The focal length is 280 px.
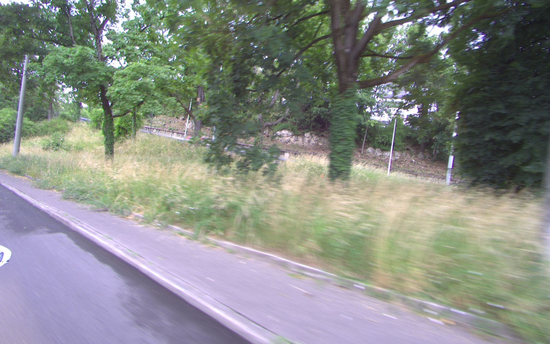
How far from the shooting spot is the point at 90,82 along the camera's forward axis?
1521cm

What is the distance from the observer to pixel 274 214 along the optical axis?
18.3 feet

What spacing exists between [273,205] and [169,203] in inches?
100

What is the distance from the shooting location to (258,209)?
5440mm

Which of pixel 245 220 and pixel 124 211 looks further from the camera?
pixel 124 211

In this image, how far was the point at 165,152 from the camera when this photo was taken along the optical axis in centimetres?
2770

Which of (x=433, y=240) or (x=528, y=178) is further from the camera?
(x=528, y=178)

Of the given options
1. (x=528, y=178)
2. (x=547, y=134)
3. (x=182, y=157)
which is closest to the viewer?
(x=528, y=178)

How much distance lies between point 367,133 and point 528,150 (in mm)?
32190

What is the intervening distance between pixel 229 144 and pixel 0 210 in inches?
249

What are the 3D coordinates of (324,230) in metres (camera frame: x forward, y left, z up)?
(4.88, -0.84, -0.85)

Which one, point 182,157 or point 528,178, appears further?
point 182,157

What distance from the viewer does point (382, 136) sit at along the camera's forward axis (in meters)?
40.7

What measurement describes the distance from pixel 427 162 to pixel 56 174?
136 ft

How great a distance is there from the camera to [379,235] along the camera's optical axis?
4.22 metres

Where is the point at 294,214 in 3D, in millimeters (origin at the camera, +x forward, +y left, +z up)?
(5200, -344, -615)

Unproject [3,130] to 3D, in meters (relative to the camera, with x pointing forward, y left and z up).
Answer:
(30.22, 29.18, 5.03)

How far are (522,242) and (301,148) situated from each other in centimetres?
3909

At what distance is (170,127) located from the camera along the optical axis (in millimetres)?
50974

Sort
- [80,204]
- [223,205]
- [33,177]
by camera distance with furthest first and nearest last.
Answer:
[33,177] > [80,204] > [223,205]

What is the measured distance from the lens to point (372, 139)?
41.5 m

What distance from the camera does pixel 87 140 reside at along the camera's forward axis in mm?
29994

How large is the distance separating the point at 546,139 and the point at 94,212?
1467 centimetres
